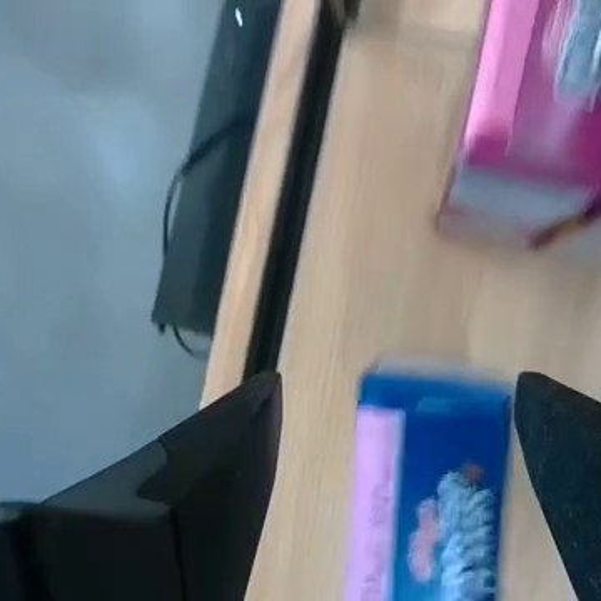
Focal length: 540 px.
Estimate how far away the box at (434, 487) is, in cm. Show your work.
True size ≈ 3.7 cm
Edges: (354, 482), (503, 493)
Size in the image = √((503 - 354)² + (493 - 482)²) = 149 px
Distance from the camera = focal length · true size / size in the image = 540 · 3.7 / 149 = 13.4 cm
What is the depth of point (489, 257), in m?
0.255
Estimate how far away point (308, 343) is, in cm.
26.1
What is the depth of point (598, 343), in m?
0.250
